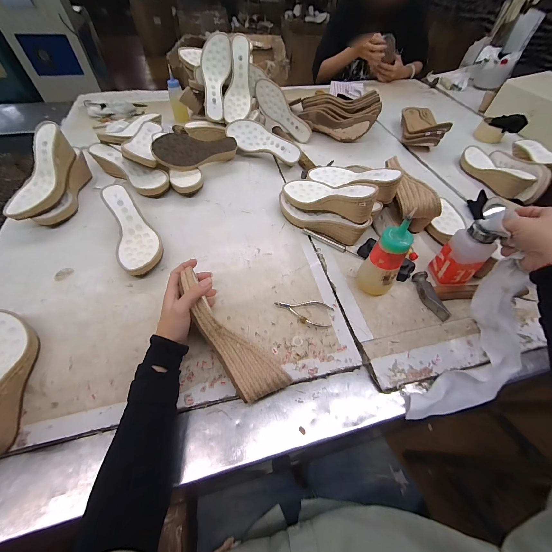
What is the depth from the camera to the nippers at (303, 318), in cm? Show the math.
Opposite edges: (274, 303), (330, 326)
Real size parallel to the image plane: about 10.6 cm
Apparent size = sqrt((330 - 274)^2 + (326 - 303)^2) = 61 px
Focal length: about 250 px
Distance from the camera = focal length * real size / apparent size = 250 * 10.6 / 61 = 43.4 cm
